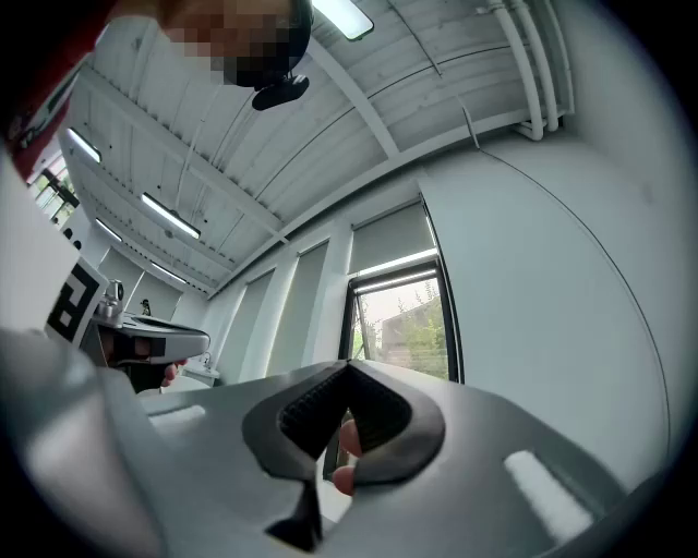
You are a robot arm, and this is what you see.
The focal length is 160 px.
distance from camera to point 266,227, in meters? Roughly 1.90 m.
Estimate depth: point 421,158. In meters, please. Roughly 1.20 m.
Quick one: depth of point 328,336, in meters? Roughly 1.02 m.
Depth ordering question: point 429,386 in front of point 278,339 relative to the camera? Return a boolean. True
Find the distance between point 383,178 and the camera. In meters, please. Roughly 1.42 m.
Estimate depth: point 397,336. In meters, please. Roughly 1.17 m.
